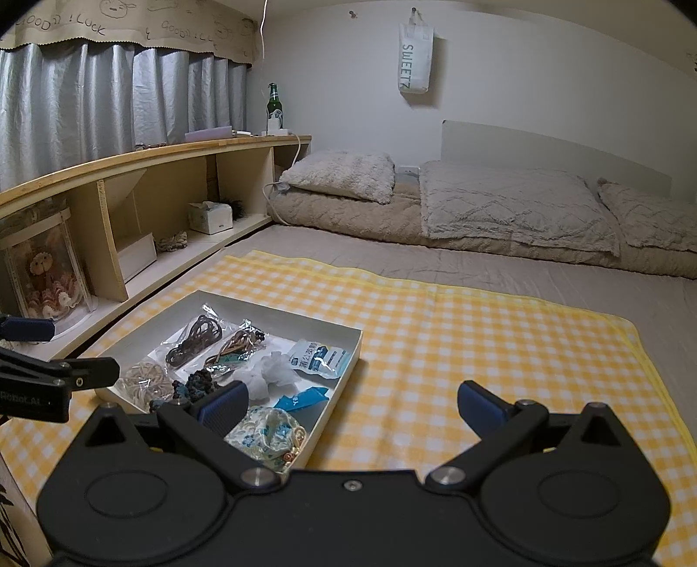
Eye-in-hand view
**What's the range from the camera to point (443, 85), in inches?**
40.9 inches or so.

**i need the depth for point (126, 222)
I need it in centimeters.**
Looks like 64.9 centimeters.

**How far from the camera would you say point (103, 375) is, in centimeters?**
Roughly 18.4 centimeters from the viewpoint.

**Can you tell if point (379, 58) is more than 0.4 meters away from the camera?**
Yes.

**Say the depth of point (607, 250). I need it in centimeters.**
Around 80.8 centimeters.

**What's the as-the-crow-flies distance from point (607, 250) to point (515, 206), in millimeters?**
roughly 346 millimeters

